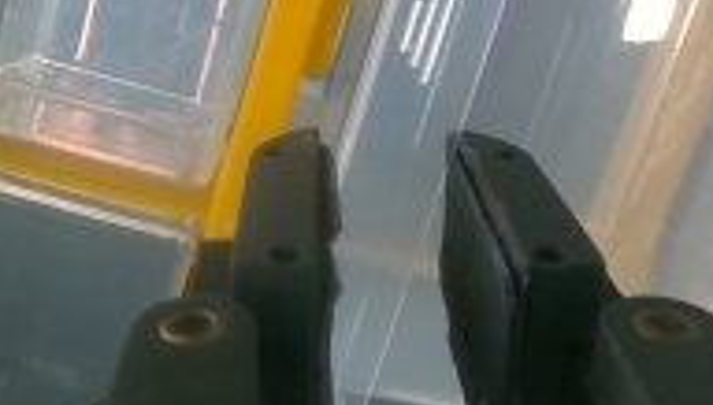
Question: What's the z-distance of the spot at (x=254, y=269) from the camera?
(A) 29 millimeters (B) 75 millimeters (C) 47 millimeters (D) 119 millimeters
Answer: B

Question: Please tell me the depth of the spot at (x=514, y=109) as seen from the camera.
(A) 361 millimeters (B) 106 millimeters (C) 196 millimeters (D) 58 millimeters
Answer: C

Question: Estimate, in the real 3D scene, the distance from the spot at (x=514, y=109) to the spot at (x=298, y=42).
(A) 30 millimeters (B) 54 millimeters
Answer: B

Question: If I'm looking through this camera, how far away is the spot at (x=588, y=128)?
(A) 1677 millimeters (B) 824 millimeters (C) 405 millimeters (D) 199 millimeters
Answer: D

